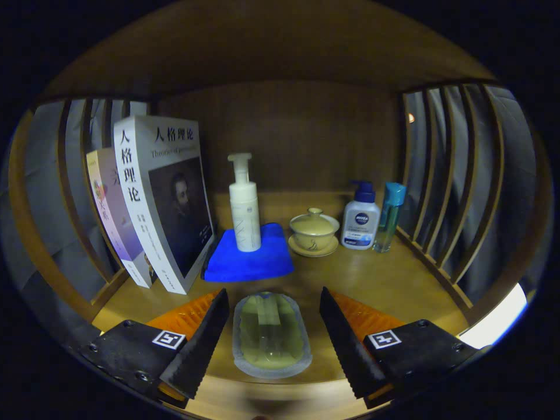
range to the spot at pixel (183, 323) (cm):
8
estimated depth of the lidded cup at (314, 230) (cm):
28
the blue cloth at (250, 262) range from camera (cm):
27
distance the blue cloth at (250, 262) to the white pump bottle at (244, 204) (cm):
10
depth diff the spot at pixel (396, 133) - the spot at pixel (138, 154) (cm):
17
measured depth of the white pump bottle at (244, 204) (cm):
28
